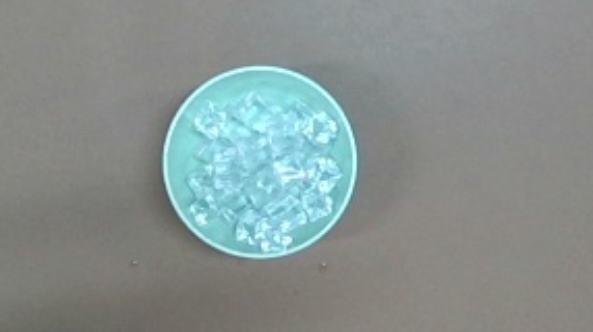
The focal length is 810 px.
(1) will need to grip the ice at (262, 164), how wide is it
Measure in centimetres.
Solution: 10.1 centimetres, roughly.
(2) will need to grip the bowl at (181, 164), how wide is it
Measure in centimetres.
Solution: 13.6 centimetres, roughly.
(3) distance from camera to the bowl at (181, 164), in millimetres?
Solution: It's 569 millimetres away.
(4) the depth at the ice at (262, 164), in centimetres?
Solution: Roughly 58.1 centimetres.
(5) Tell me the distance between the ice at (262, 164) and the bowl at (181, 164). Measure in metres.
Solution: Looks like 0.057 metres.
